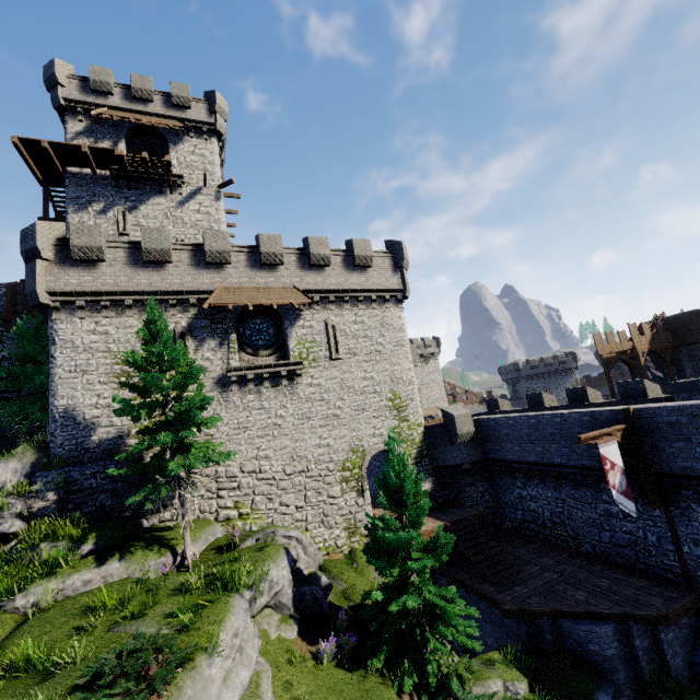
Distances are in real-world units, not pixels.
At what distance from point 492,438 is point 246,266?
18.2 metres

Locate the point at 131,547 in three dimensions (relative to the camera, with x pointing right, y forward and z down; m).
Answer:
(-8.37, 13.43, 7.58)

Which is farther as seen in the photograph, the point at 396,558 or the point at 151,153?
the point at 151,153

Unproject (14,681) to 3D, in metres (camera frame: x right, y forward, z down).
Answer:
(-7.80, 8.14, 7.72)

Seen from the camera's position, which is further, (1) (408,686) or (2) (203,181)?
(2) (203,181)

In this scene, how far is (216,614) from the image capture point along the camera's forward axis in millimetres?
9500

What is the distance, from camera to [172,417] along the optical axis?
562 inches

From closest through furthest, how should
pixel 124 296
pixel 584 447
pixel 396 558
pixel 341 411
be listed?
1. pixel 396 558
2. pixel 584 447
3. pixel 124 296
4. pixel 341 411

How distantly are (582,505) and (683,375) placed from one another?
25.8 meters

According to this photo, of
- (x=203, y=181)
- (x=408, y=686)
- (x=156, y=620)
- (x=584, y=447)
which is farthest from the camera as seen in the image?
(x=203, y=181)

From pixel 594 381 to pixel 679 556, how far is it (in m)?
62.0

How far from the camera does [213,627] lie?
912cm

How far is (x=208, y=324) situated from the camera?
19.2 meters

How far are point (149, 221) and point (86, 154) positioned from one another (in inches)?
191

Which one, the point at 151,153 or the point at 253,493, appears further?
the point at 151,153

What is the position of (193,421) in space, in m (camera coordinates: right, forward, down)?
(-6.25, 13.94, 2.85)

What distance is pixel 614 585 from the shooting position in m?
14.4

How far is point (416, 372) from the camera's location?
61.5 meters

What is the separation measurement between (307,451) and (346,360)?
587 cm

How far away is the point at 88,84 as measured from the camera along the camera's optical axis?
24.5 m

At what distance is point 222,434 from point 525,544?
695 inches

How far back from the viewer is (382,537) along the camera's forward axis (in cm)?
1189

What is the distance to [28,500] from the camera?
46.6 ft
